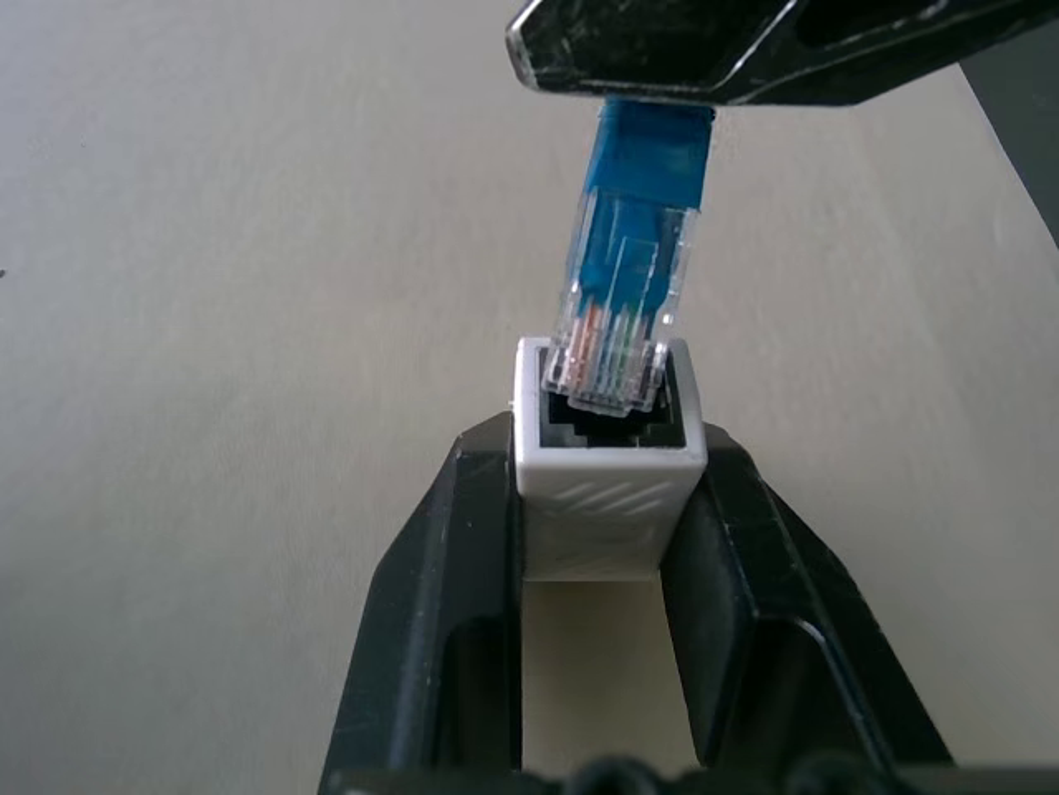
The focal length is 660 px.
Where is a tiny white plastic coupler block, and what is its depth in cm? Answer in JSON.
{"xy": [601, 505], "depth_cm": 7.5}
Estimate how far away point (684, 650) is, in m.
0.073
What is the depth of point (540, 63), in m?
0.062
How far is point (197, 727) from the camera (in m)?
0.084
